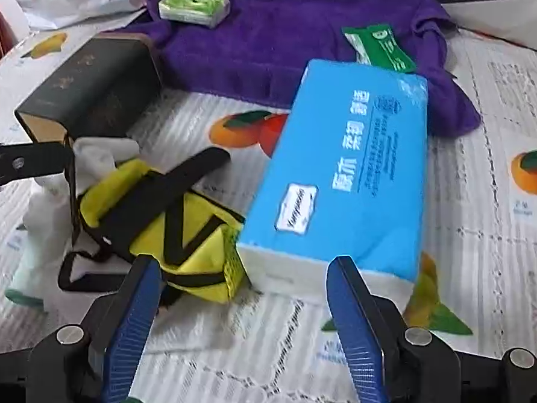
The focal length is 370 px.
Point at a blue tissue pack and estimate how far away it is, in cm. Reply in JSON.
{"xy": [345, 175], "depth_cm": 18.4}
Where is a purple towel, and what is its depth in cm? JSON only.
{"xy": [297, 42], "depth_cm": 37.1}
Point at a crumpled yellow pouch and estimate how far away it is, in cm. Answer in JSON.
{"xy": [176, 235], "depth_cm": 20.1}
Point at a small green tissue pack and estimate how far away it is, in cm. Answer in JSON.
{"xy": [194, 6], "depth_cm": 41.2}
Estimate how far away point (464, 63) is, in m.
0.325
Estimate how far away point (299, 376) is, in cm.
17.3
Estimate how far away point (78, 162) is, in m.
0.247
